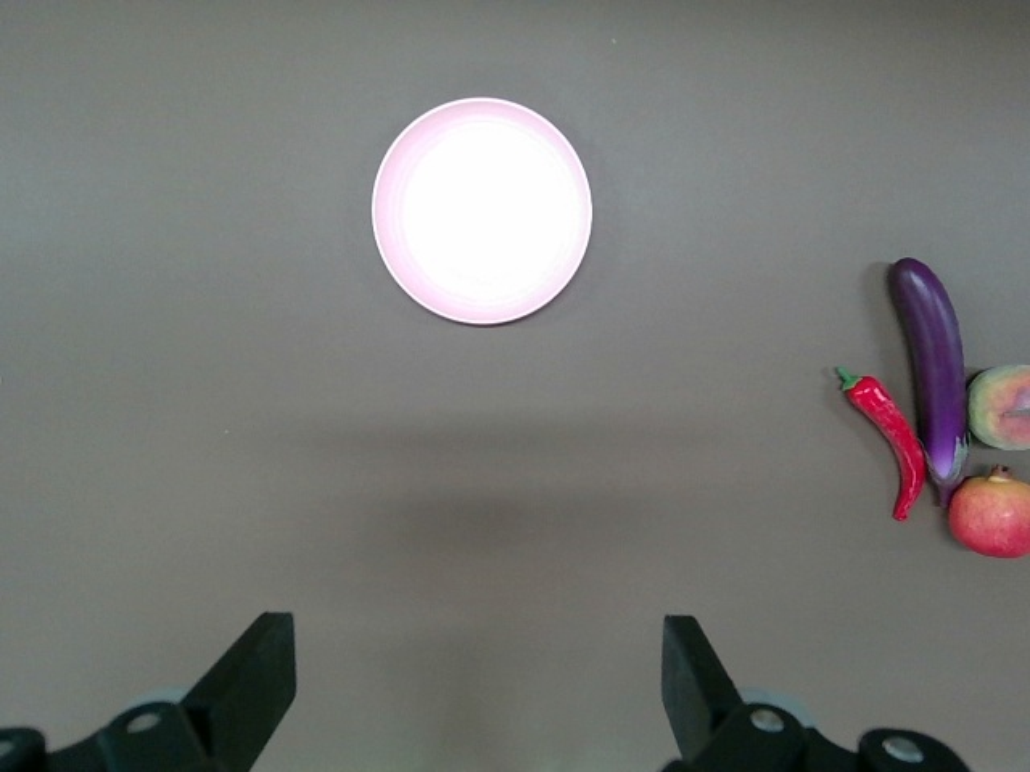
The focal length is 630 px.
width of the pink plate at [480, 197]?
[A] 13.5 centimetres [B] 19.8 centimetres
[B]
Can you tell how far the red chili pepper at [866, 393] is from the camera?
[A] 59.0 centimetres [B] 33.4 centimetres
[A]
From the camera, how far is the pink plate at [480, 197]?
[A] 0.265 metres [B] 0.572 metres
[B]
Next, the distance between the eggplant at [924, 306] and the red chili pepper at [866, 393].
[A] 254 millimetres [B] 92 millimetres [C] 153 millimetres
[B]
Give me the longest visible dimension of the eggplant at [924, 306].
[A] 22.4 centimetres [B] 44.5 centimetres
[A]
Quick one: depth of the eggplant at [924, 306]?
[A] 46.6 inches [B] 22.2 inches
[B]
